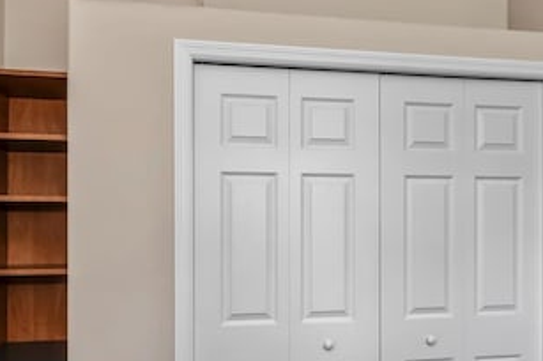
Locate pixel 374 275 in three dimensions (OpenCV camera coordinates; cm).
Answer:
(46, 42, 241)

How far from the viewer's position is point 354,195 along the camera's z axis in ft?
8.01

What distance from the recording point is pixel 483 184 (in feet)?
8.17

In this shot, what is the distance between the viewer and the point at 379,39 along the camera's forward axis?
249cm

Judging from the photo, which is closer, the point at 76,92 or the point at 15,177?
the point at 76,92

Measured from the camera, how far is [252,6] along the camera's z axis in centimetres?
298

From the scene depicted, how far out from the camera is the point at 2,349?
117 inches

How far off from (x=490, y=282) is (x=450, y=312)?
0.24 meters

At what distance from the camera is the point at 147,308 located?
7.58 ft

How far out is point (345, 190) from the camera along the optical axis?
2.45 meters

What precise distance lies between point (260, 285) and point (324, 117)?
2.56 feet

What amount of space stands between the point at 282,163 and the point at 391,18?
3.79 feet

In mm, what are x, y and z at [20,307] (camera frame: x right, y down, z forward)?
(-1329, 696, 3135)

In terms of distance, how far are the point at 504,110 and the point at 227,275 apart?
148 centimetres

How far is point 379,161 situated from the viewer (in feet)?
8.07

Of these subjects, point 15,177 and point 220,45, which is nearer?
point 220,45

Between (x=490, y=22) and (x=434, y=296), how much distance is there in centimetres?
160

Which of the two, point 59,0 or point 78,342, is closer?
point 78,342

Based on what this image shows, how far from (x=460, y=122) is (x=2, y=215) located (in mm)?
2435

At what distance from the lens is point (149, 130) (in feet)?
7.81

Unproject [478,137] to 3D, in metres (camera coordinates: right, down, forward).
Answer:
(0.97, -0.20, 2.51)
